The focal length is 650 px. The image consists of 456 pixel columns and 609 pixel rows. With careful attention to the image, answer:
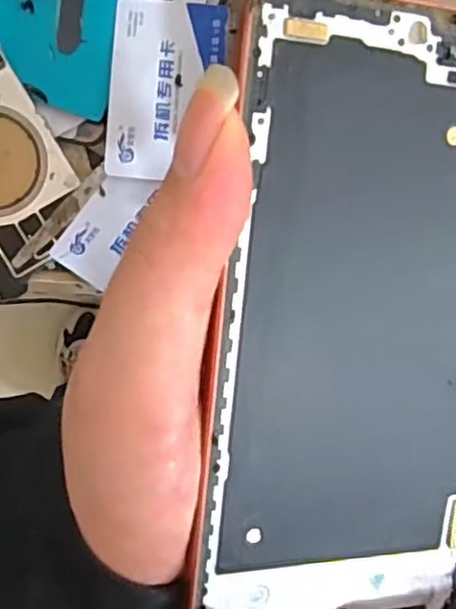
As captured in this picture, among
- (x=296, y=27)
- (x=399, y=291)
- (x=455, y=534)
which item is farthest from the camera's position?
(x=455, y=534)

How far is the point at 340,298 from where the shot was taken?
14.6 cm

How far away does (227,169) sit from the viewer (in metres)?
0.120

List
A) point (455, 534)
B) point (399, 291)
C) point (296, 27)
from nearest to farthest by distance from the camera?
point (296, 27)
point (399, 291)
point (455, 534)

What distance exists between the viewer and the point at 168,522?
0.457 feet

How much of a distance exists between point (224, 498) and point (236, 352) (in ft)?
0.111

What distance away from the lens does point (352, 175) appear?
0.457ft

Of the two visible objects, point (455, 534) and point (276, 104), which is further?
point (455, 534)

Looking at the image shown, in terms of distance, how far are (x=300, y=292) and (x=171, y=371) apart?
3.3 centimetres

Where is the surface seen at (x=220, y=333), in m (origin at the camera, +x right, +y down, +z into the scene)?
(-0.002, 0.006, 0.137)

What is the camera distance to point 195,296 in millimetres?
127

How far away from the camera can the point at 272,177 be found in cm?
13.2

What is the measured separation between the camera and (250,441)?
14.6cm

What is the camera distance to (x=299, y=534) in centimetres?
15.6

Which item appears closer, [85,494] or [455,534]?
[85,494]

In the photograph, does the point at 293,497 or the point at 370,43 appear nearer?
the point at 370,43

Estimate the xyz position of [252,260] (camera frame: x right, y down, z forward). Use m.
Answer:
(0.005, -0.009, 0.135)

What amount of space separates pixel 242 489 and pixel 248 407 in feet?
0.064

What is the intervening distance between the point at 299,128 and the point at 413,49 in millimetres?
30

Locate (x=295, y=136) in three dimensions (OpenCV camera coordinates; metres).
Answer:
(0.014, -0.035, 0.131)

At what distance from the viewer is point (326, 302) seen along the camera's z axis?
14.5 centimetres

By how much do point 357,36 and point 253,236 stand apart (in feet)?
0.151
